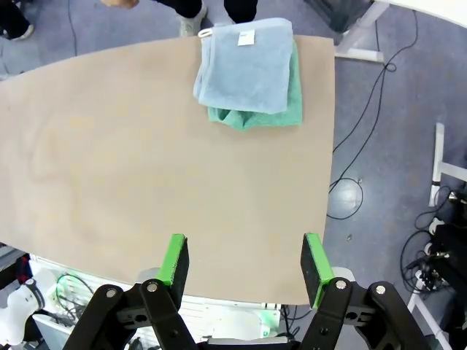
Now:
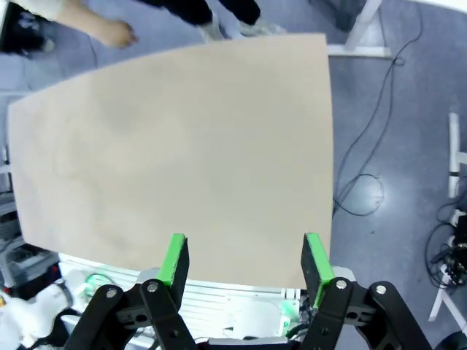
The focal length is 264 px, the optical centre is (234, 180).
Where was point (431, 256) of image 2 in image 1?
[407, 262]
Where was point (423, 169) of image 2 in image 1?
[405, 177]
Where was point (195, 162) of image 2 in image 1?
[179, 169]
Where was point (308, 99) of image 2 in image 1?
[309, 109]
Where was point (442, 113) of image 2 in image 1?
[429, 122]
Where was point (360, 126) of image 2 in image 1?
[345, 129]
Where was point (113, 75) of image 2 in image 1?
[92, 64]
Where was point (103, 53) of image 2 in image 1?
[84, 38]
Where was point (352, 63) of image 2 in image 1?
[343, 65]
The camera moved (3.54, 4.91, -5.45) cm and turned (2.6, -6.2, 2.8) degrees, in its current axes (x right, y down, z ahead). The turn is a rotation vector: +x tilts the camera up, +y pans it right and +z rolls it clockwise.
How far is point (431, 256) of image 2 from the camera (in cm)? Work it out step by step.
Match in image 1: (407, 262)
Lens distortion: too large to triangulate
Depth by eye ≈ 131.7 cm
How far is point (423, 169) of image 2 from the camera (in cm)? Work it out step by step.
Match in image 1: (405, 177)
Lens distortion: too large to triangulate
Depth by eye ≈ 126.8 cm
